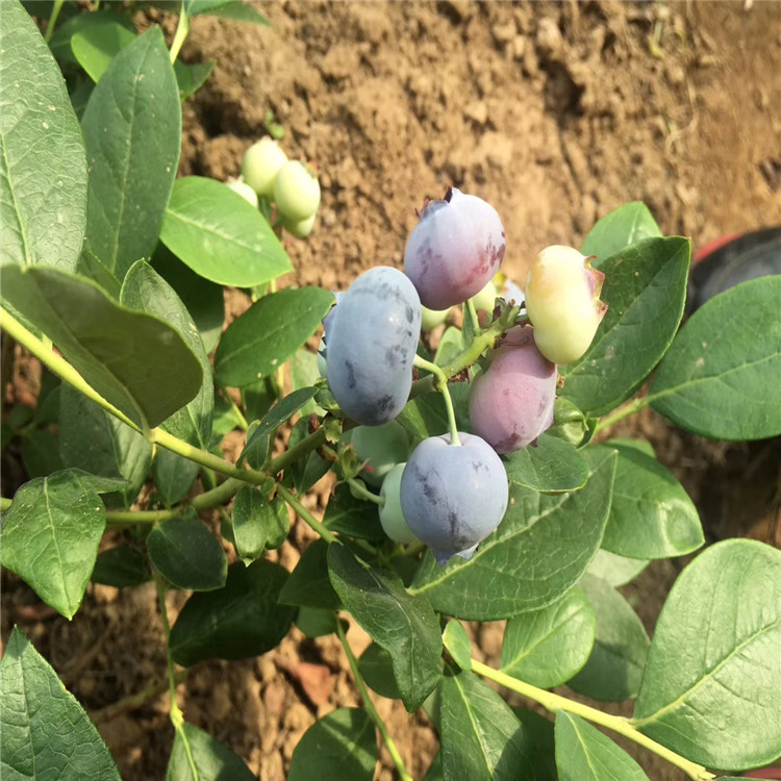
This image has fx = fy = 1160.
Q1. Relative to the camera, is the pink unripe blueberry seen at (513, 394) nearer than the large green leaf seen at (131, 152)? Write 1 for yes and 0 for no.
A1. 1

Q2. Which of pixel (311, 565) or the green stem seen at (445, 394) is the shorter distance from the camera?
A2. the green stem seen at (445, 394)

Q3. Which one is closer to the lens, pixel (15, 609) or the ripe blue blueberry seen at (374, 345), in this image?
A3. the ripe blue blueberry seen at (374, 345)

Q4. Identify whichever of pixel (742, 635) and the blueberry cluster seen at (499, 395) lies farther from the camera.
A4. pixel (742, 635)

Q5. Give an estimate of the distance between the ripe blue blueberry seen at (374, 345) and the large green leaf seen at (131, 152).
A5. about 72 millimeters

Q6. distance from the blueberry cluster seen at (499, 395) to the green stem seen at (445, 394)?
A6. about 6 millimeters

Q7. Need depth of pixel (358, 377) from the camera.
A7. about 119 millimeters

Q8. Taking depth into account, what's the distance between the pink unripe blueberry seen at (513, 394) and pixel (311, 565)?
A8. about 57 millimeters

